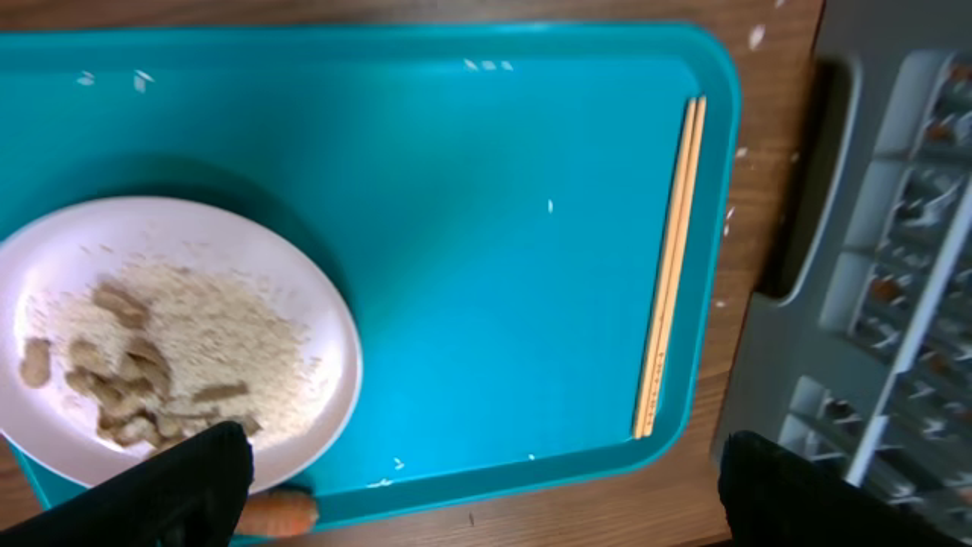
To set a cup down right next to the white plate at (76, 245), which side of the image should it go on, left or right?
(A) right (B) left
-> (B) left
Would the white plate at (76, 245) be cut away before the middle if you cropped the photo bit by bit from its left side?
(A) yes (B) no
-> (A) yes
